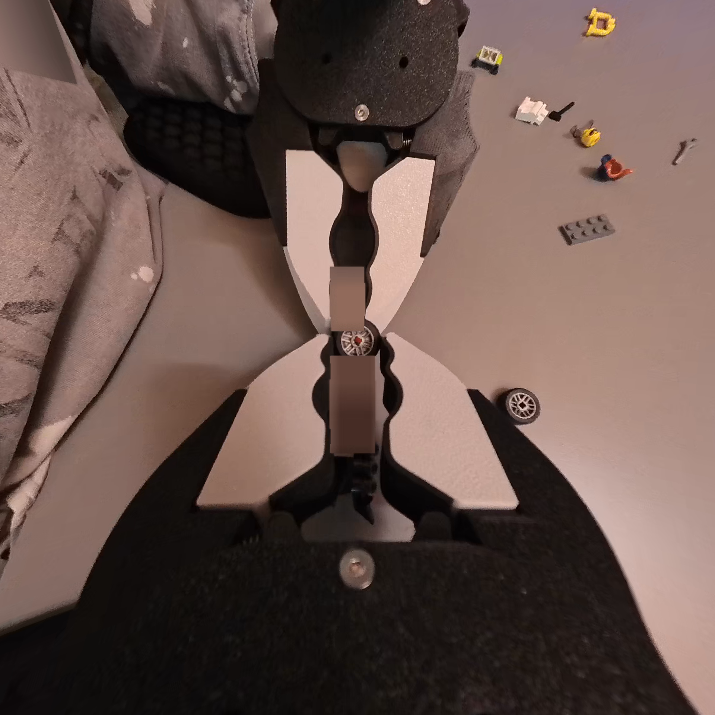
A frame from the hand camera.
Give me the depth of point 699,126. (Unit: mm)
Approximately 237 mm.
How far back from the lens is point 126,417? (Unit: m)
That's 0.188 m.
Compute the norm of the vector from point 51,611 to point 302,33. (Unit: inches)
Somewhere around 11.7 in.
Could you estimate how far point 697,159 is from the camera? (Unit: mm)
About 228 mm.
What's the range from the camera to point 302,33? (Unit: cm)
11.7 cm or so.
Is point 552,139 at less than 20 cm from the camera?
no
